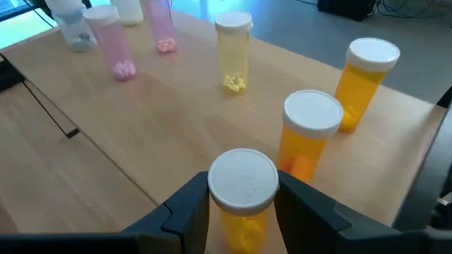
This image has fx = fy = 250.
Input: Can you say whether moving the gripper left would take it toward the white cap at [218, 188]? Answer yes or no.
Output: Yes
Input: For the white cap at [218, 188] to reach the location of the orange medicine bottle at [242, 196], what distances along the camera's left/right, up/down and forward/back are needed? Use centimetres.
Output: 0.8 right; 0.2 down; 0.3 back
